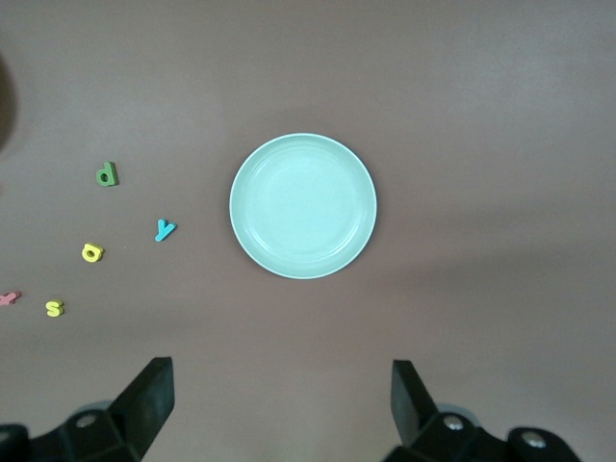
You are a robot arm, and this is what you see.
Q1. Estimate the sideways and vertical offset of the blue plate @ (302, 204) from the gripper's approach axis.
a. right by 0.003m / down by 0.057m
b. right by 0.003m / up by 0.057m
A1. b. right by 0.003m / up by 0.057m

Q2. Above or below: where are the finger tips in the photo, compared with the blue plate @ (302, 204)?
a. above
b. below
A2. b. below

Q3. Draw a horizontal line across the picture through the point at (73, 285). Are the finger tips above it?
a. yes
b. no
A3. b. no

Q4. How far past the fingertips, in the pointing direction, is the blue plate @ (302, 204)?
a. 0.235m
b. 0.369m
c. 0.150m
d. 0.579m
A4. b. 0.369m

